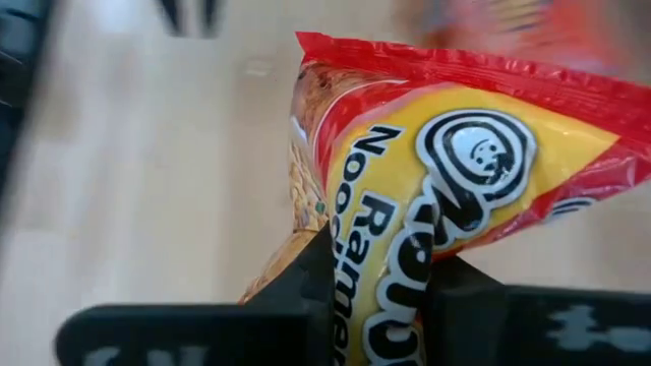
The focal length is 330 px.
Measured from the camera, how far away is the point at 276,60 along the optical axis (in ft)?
0.877

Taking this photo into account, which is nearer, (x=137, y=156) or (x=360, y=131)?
(x=360, y=131)

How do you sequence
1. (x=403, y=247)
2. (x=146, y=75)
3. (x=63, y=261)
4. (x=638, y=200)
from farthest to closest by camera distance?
(x=146, y=75), (x=63, y=261), (x=638, y=200), (x=403, y=247)

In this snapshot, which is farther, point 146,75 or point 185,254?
point 146,75

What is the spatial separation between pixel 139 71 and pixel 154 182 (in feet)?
0.347

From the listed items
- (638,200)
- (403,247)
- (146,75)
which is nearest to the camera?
(403,247)

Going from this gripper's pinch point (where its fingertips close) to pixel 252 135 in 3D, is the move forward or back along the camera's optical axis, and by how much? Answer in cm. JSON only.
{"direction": "forward", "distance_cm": 14.1}

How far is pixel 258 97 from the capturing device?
0.260 metres

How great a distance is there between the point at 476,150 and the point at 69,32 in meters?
0.388

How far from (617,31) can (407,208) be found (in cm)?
28.2

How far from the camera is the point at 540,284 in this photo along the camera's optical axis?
0.641ft

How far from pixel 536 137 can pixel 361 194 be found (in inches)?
1.50

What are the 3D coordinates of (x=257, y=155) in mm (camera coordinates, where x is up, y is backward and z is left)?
(21, -245, 49)

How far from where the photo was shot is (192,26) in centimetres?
28.9

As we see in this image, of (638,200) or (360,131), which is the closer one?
(360,131)

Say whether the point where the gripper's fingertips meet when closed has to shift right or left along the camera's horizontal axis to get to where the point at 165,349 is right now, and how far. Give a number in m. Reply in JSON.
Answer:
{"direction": "left", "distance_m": 0.028}

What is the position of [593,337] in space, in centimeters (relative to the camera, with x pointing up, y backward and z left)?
(-1.7, -3.6, -3.0)

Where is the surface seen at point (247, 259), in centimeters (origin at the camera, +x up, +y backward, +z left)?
(-5.2, -22.4, 5.2)

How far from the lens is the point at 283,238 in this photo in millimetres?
225

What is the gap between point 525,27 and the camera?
0.654 ft

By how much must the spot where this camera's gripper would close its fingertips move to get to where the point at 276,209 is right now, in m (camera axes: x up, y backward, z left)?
(0.000, -0.122, 0.044)

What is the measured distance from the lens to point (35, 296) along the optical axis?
237 mm

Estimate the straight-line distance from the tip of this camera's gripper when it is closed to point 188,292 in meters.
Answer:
0.162

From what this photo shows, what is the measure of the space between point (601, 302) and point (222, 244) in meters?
0.220

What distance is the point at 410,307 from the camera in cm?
6.4

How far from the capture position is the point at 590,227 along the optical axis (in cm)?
20.1

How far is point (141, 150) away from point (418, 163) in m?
0.253
